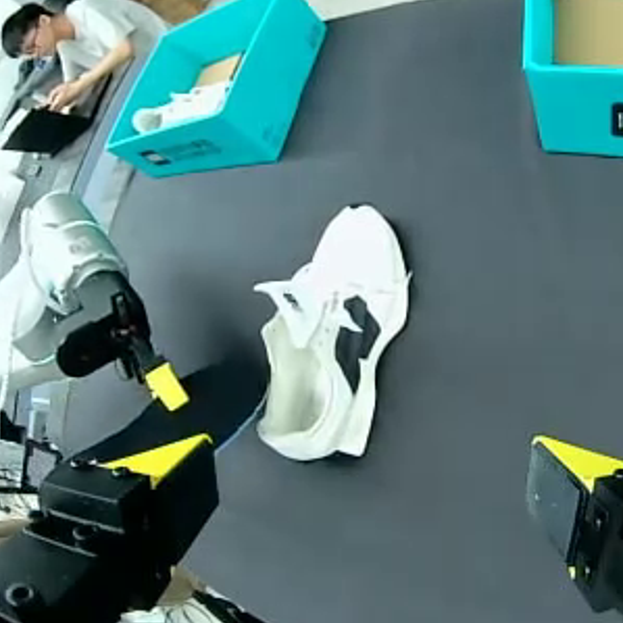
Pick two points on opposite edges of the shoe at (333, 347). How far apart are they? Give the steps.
True span: about 26.9 cm
Edge pixels: (331, 220), (335, 455)
Span in pixels = sqrt((335 - 331)^2 + (455 - 220)^2) = 235 px
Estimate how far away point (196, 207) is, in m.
0.723
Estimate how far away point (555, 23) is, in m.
0.495
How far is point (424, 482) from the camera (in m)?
0.424
